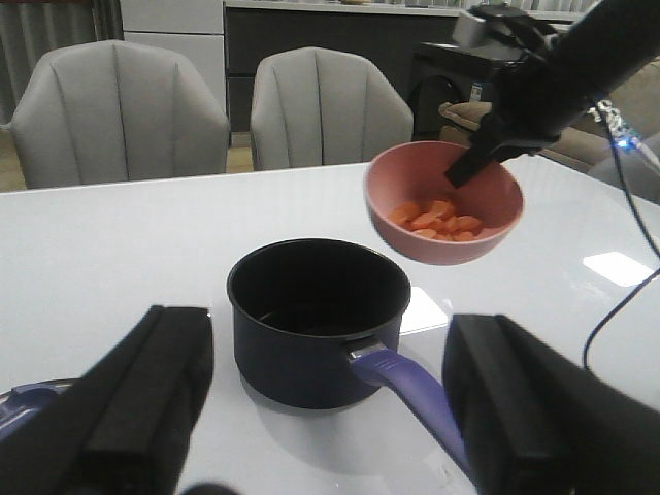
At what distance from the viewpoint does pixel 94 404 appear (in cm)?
7.8

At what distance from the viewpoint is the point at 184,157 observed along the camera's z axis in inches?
51.05

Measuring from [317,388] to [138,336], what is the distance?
349 mm

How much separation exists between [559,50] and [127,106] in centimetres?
113.6

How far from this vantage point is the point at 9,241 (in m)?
0.673

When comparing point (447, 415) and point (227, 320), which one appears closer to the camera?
point (447, 415)

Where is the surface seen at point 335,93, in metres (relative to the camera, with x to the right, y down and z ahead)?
(0.013, -0.371, 1.428)

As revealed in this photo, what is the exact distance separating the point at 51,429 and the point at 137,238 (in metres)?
0.669

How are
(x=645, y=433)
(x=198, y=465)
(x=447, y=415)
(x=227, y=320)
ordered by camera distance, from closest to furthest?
(x=645, y=433) < (x=447, y=415) < (x=198, y=465) < (x=227, y=320)

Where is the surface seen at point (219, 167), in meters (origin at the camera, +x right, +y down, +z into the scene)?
(-0.284, -0.145, 1.286)

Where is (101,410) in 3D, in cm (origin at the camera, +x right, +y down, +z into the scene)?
(-3.5, 2.8, 7.7)

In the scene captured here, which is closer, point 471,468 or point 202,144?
point 471,468

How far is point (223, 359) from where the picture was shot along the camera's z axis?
0.491 metres

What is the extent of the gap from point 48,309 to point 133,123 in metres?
0.831

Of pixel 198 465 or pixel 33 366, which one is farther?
pixel 33 366

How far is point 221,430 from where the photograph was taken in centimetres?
41.9

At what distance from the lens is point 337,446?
0.411 meters

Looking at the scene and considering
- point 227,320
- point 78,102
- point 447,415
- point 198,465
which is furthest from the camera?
point 78,102

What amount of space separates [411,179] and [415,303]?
0.180 meters

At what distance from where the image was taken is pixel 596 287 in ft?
2.153

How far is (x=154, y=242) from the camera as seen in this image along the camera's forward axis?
0.693 meters

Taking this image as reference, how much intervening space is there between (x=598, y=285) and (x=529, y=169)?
0.451 meters

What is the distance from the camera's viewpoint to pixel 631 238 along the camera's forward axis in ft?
2.603
